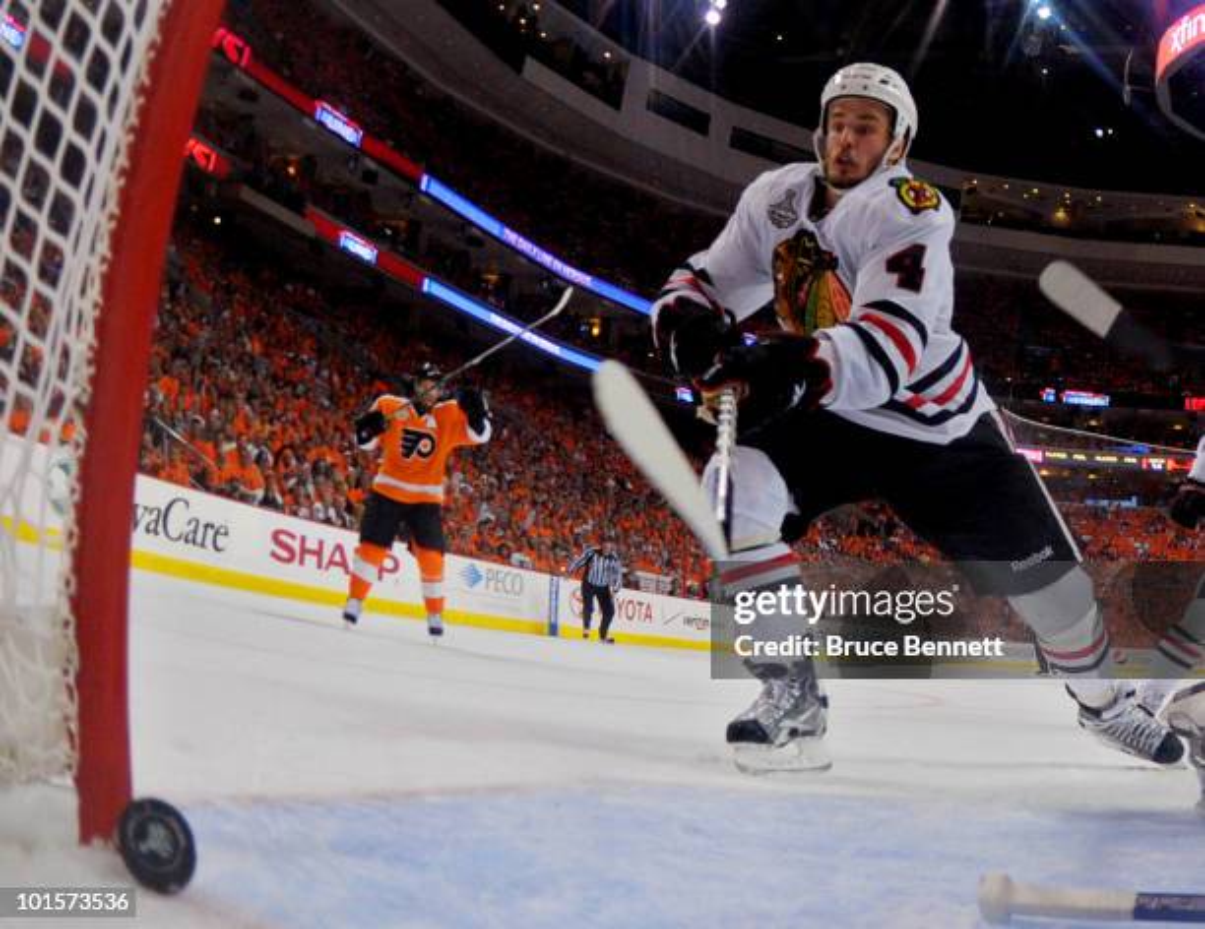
Operator: Which is nearer to the camera, would you say: the black hockey glove @ (770,376) or the hockey player in white jersey @ (873,408)?
Robot: The black hockey glove
Operator: Planning a pinch grasp on the white hockey helmet @ (875,91): how wide is it?
Robot: 0.22m
Operator: Tell me if the hockey player in white jersey @ (873,408) is wider than 0.25m. Yes or no?
Robot: Yes
Operator: Can you estimate how wide the black ice skate @ (1133,729) actually is?
Robot: 0.11m
Operator: Compute the depth of the white hockey helmet @ (875,91) in camera coordinates.
Robot: 3.60m
Operator: How much is the distance from the hockey player in white jersey @ (873,408) to the black ice skate @ (1133,729)?
Robot: 0.98m
